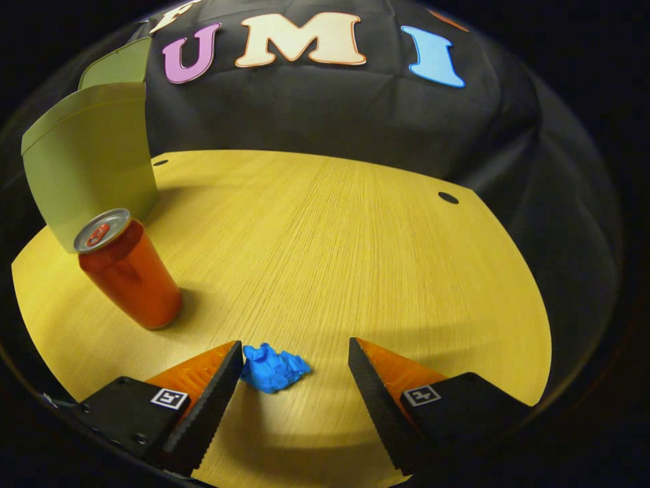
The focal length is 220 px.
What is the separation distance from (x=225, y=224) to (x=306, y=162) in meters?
0.355

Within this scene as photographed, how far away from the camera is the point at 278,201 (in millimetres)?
374

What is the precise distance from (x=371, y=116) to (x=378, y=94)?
85mm

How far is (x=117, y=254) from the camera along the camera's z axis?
0.338 feet

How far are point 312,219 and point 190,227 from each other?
7.75 inches

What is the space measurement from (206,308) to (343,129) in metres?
0.625

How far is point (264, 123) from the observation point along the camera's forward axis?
22.45 inches

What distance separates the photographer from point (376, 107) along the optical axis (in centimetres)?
50.1

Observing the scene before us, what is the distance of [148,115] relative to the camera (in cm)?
43.0

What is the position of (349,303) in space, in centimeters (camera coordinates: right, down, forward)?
(2.7, 7.3, 22.7)

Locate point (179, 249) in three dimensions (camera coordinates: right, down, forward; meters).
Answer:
(-0.201, 0.008, 0.252)

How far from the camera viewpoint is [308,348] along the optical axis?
0.180 m

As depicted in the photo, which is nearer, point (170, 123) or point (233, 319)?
point (233, 319)

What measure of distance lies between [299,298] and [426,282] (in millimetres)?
168

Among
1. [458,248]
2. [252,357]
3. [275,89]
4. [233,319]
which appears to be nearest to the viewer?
[252,357]

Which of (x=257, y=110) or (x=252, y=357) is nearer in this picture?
(x=252, y=357)

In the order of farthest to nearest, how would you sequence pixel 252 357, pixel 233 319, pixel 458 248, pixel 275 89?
pixel 275 89 > pixel 458 248 > pixel 233 319 > pixel 252 357

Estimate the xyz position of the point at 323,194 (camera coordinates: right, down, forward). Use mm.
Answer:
(0, -111, 417)

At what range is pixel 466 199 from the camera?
20.71 inches

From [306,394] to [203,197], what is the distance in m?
0.401

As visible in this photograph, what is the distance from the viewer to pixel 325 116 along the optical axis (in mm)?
543

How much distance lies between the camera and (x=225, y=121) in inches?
21.89

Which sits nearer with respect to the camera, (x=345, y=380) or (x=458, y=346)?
(x=345, y=380)
